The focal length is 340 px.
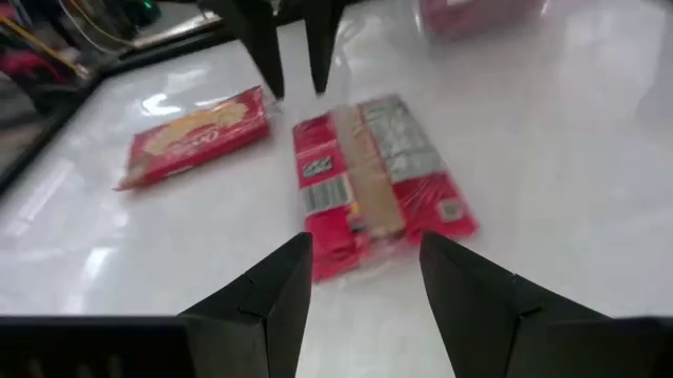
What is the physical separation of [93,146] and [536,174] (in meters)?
0.493

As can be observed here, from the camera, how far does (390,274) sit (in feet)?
0.674

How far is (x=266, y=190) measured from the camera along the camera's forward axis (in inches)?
11.29

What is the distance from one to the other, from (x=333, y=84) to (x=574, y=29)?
24.4 centimetres

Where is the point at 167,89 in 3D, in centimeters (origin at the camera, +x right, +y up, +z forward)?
(-24.9, 15.0, 49.2)

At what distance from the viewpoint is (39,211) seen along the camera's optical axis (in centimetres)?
35.6

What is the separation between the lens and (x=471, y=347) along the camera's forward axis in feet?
0.249

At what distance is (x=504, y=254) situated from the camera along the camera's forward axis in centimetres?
19.5

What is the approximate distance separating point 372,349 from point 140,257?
0.201 m

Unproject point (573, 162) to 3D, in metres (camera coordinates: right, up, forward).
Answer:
(0.157, 0.020, 0.227)

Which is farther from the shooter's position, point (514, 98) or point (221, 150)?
point (221, 150)

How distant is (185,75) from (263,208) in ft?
1.152

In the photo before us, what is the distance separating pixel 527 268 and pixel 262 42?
0.217 metres

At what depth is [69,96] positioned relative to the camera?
1.754 ft

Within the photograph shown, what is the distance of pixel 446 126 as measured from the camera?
28.4cm

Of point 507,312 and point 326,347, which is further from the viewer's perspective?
point 326,347

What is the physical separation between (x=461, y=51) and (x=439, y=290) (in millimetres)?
331

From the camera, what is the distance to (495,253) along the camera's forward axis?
19.7 centimetres

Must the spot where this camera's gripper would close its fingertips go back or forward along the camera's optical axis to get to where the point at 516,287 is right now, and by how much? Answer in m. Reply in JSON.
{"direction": "back", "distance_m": 0.041}

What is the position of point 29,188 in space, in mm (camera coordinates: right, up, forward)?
(-363, 5, 396)

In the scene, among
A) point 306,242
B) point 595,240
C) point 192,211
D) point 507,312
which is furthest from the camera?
point 192,211

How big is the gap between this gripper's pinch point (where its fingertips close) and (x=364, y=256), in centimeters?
9.5

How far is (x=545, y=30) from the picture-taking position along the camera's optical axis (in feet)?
1.119

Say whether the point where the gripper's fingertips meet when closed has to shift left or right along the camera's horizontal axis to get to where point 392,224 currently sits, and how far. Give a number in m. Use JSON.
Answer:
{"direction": "right", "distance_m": 0.022}

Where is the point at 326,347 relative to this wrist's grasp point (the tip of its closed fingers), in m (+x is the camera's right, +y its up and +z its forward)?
(-0.017, -0.066, 0.077)

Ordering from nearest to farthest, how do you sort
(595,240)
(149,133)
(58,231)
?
(595,240) < (58,231) < (149,133)

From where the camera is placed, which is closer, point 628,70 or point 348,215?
point 348,215
